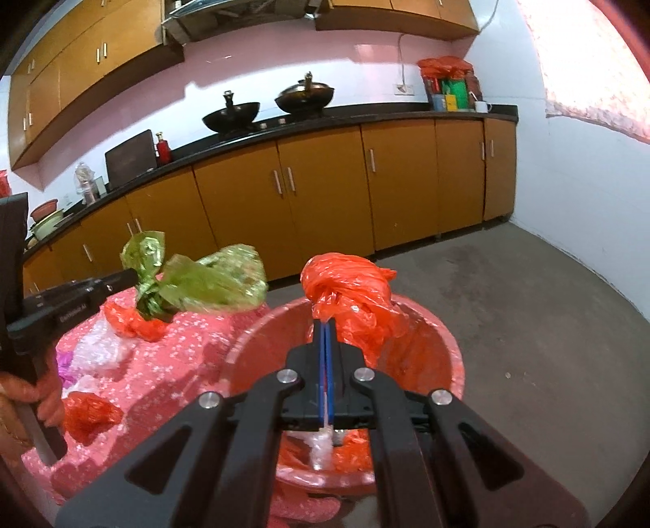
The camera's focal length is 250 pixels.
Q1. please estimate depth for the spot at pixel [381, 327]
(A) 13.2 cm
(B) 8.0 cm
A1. (A)

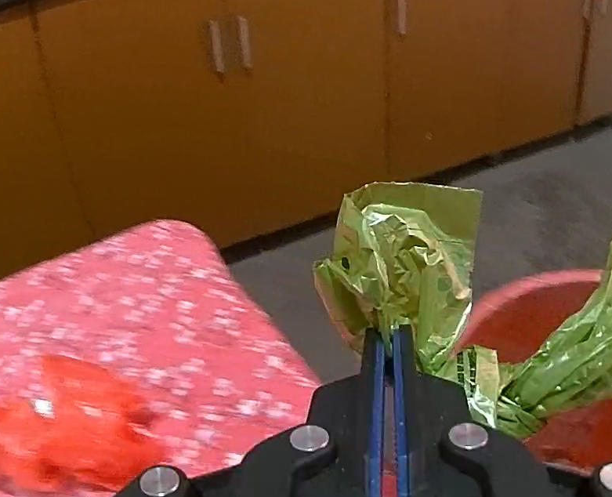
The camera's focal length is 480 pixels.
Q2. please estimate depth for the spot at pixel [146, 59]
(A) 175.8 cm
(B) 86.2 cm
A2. (B)

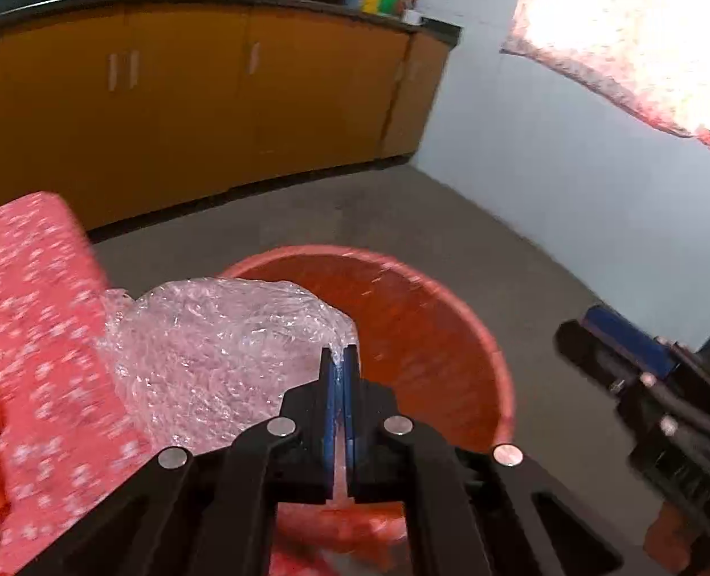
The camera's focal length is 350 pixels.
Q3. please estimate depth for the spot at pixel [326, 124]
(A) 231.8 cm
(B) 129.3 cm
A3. (B)

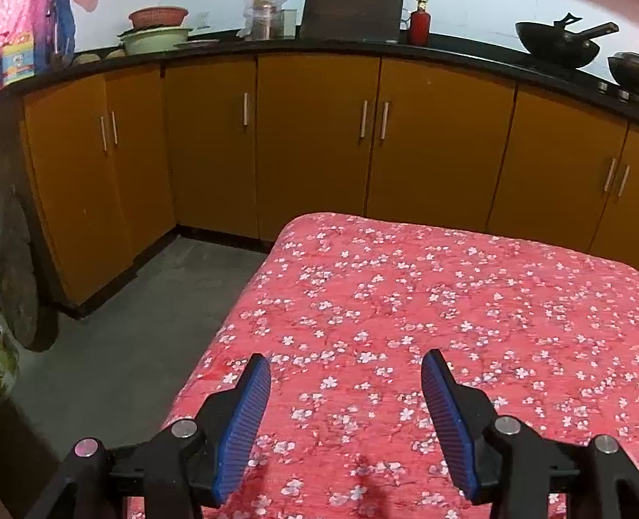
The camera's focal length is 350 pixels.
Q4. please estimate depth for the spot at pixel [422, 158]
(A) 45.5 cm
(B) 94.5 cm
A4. (B)

